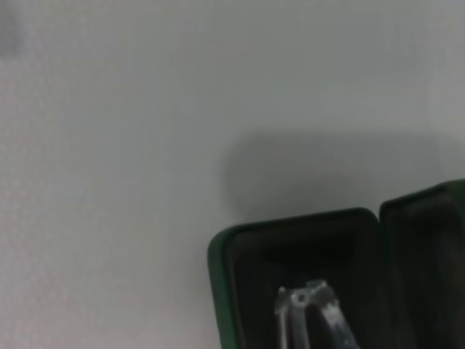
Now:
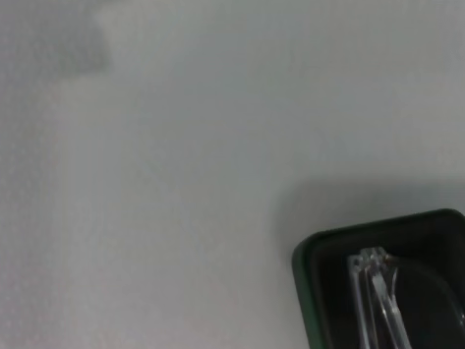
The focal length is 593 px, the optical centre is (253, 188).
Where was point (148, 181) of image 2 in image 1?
[64, 171]
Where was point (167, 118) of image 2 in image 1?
[86, 107]
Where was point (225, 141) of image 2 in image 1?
[146, 132]
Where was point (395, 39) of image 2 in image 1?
[322, 35]
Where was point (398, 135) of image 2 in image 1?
[320, 131]
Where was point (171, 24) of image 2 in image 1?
[94, 8]
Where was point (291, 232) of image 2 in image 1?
[209, 226]
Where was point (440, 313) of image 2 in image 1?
[347, 308]
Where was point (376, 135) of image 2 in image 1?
[298, 131]
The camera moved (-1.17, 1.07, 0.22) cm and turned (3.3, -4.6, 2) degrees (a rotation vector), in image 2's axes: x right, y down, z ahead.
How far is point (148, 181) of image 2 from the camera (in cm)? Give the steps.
Same point in image 1: (64, 171)
Lens distortion: small
With the camera's turn undone = (64, 171) rotated by (-3.3, 4.6, -2) degrees = (115, 211)
Parallax in x = 115 - 148 = -33 px
Pixels from centre = 115 - 253 = -138 px
Depth = (focal length · move right - pixels from centre · move ahead) / parallax = (593 · (-1.17) - (-138) · 0.22) / (-33) = (-693.81 - (-30.36)) / (-33) = -663.45 / (-33) = 20.1 cm
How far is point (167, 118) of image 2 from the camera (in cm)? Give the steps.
Same point in image 1: (86, 107)
Lens distortion: small
With the camera's turn undone = (86, 107) rotated by (-3.3, 4.6, -2) degrees = (135, 148)
Parallax in x = 135 - 167 = -32 px
Pixels from centre = 135 - 253 = -118 px
Depth = (focal length · move right - pixels from centre · move ahead) / parallax = (593 · (-1.17) - (-118) · 0.22) / (-32) = (-693.81 - (-25.96)) / (-32) = -667.85 / (-32) = 20.9 cm
